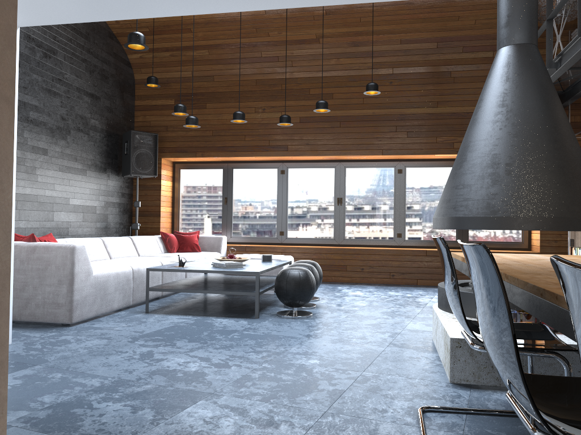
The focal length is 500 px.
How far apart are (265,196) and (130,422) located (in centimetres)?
644

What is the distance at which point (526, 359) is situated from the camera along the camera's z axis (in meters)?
2.71

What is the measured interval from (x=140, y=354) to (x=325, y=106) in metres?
3.87

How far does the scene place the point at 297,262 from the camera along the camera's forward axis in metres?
5.80

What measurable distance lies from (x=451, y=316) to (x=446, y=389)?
2.88 feet

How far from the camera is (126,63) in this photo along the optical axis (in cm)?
817

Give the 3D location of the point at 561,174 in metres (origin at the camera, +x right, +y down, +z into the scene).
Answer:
(1.77, -0.28, 3.28)

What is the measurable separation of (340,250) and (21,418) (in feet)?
19.4

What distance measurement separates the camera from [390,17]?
7024 mm

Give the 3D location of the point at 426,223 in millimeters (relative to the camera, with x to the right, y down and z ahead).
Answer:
(2161, 111, 7969)

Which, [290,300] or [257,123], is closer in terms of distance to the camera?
[290,300]

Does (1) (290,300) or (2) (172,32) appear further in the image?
(2) (172,32)

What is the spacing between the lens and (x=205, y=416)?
2.25 meters

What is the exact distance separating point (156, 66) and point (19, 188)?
11.1 ft

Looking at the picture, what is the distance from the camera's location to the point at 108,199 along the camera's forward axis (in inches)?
302

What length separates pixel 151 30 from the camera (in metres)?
7.67

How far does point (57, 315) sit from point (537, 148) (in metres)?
3.86

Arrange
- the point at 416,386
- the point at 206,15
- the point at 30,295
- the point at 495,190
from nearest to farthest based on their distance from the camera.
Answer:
1. the point at 416,386
2. the point at 495,190
3. the point at 30,295
4. the point at 206,15

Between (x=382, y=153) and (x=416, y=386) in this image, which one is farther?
(x=382, y=153)

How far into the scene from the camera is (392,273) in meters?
7.59

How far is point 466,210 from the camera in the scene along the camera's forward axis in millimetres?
3434

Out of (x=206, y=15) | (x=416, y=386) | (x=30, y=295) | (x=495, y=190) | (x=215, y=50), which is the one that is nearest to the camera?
(x=416, y=386)

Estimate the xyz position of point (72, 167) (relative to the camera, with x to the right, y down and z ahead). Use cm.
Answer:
(-295, -66, 682)
